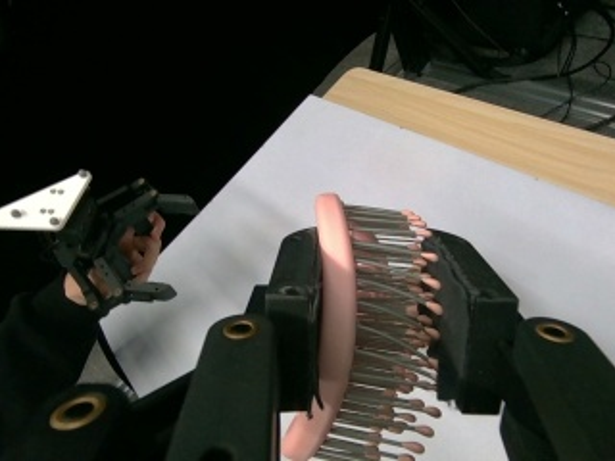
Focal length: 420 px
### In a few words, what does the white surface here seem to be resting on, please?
A light wooden tabletop

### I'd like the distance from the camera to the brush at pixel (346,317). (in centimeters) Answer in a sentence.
The z-distance from the camera to the brush at pixel (346,317) is 8.8 cm.

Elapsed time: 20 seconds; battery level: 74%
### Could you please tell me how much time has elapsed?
The elapsed time is 20 seconds.

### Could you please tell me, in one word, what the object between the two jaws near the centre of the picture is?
Brush

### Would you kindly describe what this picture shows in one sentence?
A black gripper holds a pink hairbrush with ball-tipped bristles above a white surface, while a hand on the left holds another black gripper-like device with a white plate.

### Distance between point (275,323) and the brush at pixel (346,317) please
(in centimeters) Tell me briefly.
Straight-line distance, point (275,323) to the brush at pixel (346,317): 1.8 cm.

